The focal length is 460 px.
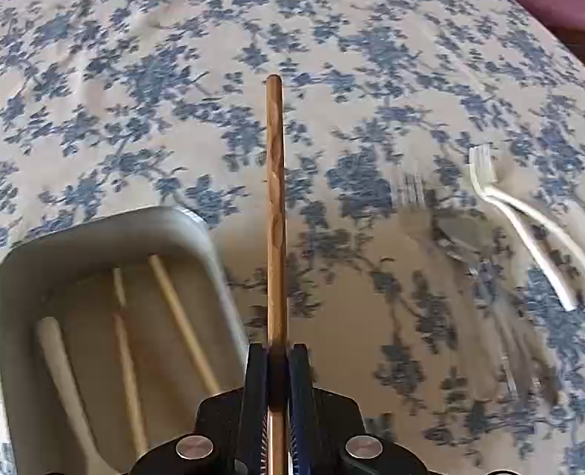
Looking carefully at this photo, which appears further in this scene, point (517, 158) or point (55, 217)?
point (517, 158)

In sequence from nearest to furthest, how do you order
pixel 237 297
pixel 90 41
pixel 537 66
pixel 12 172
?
1. pixel 237 297
2. pixel 12 172
3. pixel 90 41
4. pixel 537 66

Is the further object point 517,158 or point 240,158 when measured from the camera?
point 517,158

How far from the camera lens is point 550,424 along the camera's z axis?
0.806 ft

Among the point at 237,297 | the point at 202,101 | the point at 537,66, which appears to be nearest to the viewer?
the point at 237,297

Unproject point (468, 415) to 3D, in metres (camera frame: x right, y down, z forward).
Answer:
(0.108, 0.107, 0.247)

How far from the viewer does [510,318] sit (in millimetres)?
287

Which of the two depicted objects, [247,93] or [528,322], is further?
[247,93]

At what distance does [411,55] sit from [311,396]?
43.9 cm

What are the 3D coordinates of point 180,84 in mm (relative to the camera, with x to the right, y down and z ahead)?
(-99, -137, 382)

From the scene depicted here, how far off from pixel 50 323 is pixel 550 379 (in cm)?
32.4

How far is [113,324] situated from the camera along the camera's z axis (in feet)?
0.828

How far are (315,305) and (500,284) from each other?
136 millimetres

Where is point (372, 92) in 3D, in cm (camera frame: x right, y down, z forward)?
(7.4, -13.2, 40.0)

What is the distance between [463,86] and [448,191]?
0.510 feet

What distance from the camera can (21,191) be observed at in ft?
0.990

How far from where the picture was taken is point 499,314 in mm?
288

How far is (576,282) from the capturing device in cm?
31.0

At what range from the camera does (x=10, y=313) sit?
0.210m

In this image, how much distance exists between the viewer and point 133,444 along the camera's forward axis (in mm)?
217

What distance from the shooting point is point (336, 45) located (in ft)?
1.442

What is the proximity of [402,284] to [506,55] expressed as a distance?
1.212 feet

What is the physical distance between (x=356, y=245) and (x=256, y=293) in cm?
7.7
